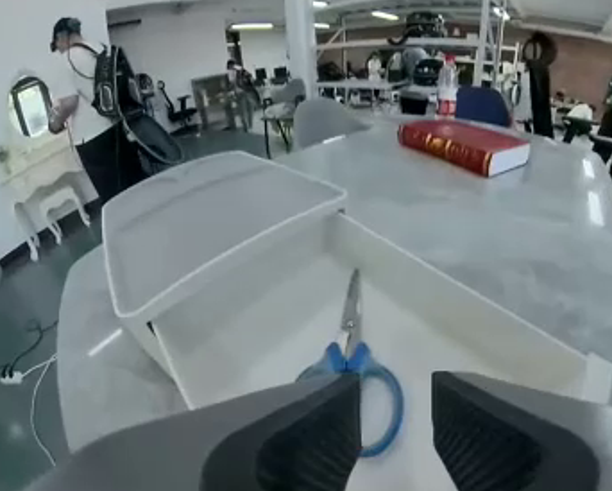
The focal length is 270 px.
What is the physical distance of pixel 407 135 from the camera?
1.953ft

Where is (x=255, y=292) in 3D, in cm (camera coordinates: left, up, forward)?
(4.4, -4.0, 23.8)

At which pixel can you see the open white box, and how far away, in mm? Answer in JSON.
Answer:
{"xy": [459, 300], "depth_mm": 173}

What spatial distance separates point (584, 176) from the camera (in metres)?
0.372

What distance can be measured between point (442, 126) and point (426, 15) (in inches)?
85.28

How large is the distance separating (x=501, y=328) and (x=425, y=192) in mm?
304

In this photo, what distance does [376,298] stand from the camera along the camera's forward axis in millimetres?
235

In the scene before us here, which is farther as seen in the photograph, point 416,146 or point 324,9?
point 324,9

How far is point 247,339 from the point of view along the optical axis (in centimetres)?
22.0

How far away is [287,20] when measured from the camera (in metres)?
2.717

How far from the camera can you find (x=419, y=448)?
0.426ft

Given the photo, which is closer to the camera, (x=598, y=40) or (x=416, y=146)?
(x=416, y=146)

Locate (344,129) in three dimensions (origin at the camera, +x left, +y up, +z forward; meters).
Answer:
(-0.147, 0.504, 1.129)

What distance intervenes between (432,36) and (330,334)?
8.735ft

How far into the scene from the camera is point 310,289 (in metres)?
0.254

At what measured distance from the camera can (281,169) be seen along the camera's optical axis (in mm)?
335

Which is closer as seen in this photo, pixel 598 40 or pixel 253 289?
pixel 253 289

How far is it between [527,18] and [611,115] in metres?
3.856
